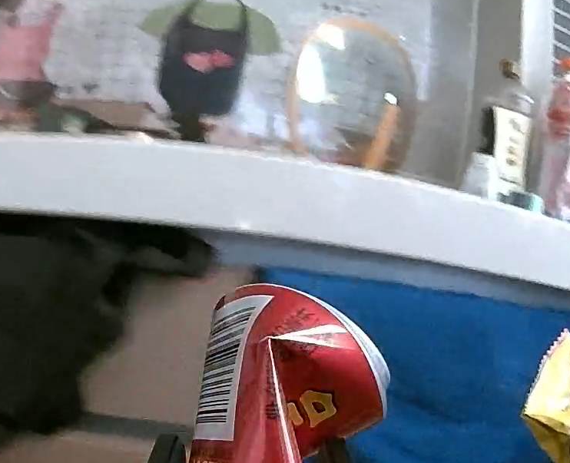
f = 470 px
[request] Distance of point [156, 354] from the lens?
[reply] Roughly 33.3 centimetres.
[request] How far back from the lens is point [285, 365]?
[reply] It's 10.4 centimetres away.
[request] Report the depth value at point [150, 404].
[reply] Roughly 33.7 centimetres from the viewpoint.
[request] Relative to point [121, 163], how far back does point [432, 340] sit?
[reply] My estimate is 5.5 centimetres.
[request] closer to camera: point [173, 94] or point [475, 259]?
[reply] The closer one is point [475, 259].
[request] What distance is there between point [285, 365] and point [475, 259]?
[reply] It's about 27.1 centimetres.
